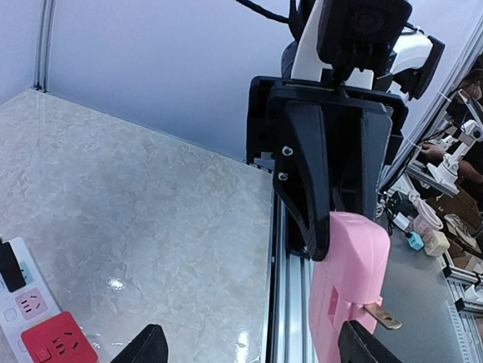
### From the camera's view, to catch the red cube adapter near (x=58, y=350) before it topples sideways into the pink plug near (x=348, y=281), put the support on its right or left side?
Right

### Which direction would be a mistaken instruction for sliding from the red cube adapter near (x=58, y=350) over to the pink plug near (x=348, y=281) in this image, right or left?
Left

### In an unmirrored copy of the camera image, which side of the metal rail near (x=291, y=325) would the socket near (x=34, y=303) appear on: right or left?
Left

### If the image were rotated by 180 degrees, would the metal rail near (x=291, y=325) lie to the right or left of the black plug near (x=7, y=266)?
Left

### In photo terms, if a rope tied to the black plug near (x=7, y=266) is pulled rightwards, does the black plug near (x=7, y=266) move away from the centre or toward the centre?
Toward the centre

